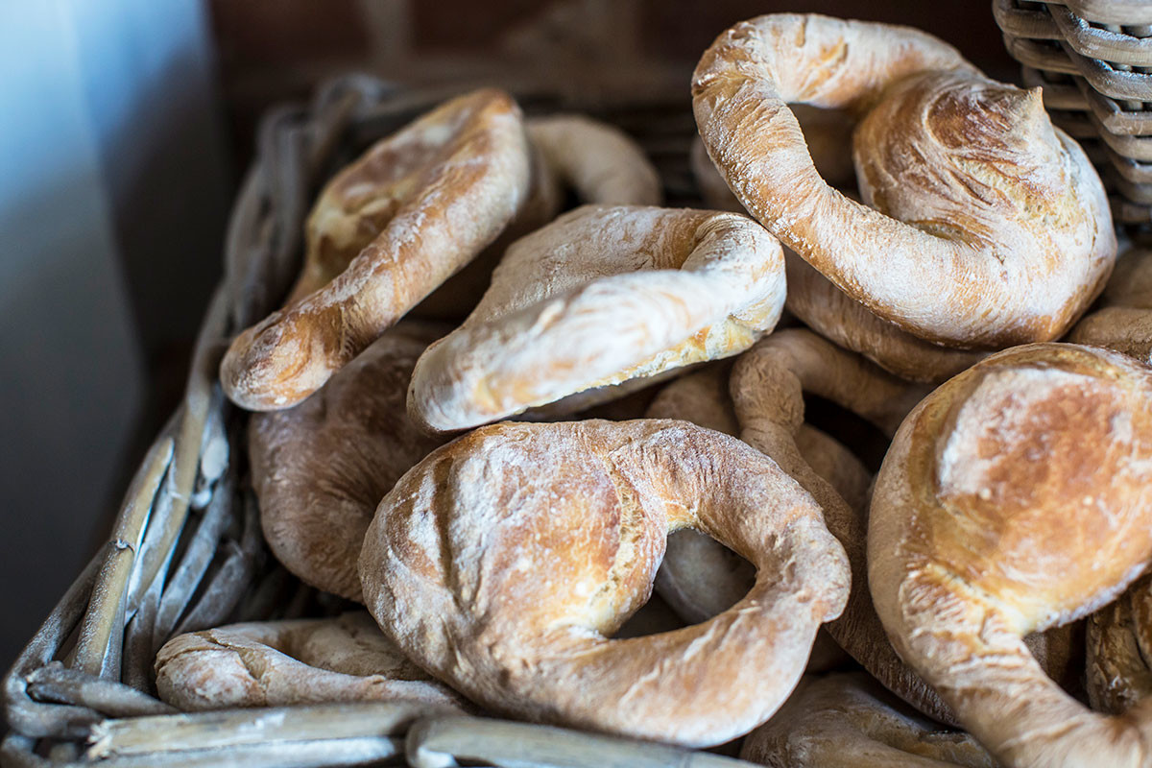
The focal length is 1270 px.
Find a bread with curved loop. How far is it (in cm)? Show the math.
Location: (586, 564)
Opposite edges: (364, 547), (841, 602)
Apparent span = √((841 − 364)² + (602 − 547)²) = 480 px
Actual span ≈ 17.5 cm
Depth = focal length × actual span / apparent span = 1270 × 17.5 / 480 = 46.3 cm
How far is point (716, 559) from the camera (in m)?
0.526
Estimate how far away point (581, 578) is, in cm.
45.8
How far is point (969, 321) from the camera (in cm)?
52.2
